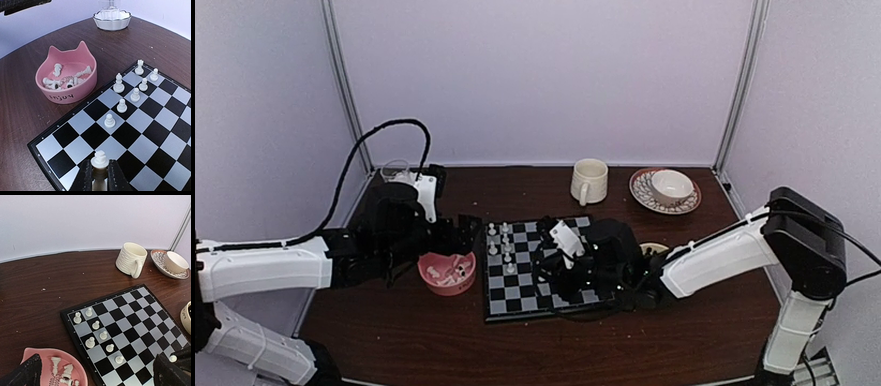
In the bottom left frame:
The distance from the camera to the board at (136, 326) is 0.31m.
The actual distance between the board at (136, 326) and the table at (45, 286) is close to 0.27m.
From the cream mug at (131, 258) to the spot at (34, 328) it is 0.35m.
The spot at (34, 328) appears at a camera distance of 0.28m.
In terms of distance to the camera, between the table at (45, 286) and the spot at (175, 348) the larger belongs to the table at (45, 286).
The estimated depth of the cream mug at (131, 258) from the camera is 0.42m.
